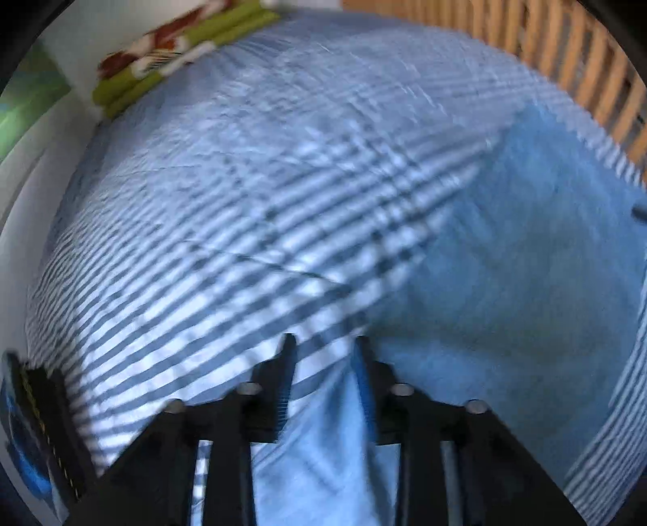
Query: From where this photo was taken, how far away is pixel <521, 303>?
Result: 5.0 inches
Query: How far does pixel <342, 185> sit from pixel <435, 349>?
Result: 5.7 inches
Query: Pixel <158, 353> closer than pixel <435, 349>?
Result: No
